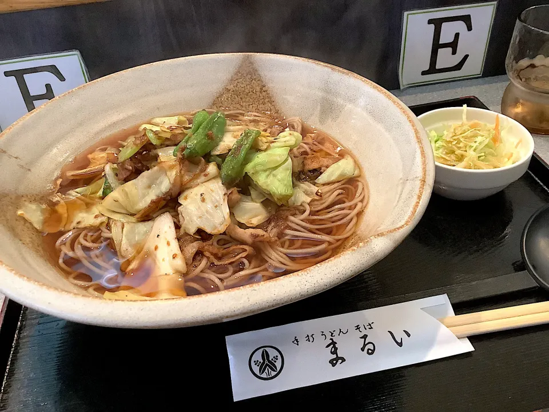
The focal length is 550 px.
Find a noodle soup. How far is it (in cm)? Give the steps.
Location: (201, 204)
Endpoints: (38, 227), (363, 181)
Span in the image = sqrt((363 - 38)**2 + (227 - 181)**2) = 328 px
Physical span ~ 20.3 cm
Depth = focal length * physical span / span in the image = 550 * 20.3 / 328 = 34.0 cm
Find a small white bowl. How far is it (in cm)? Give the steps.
Location: (476, 178)
Endpoints: (418, 117), (521, 175)
Span in the image = sqrt((521 - 418)**2 + (175 - 117)**2) = 118 px
Physical span ~ 7.8 cm
Depth = focal length * physical span / span in the image = 550 * 7.8 / 118 = 36.4 cm
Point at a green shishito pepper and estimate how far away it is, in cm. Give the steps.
Location: (237, 158)
Endpoints: (225, 185), (251, 129)
Span in the image = sqrt((251 - 225)**2 + (185 - 129)**2) = 62 px
Physical span ~ 3.8 cm
Depth = focal length * physical span / span in the image = 550 * 3.8 / 62 = 33.7 cm
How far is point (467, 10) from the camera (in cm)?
46.3
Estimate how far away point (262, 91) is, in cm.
41.3
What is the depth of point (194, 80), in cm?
41.0
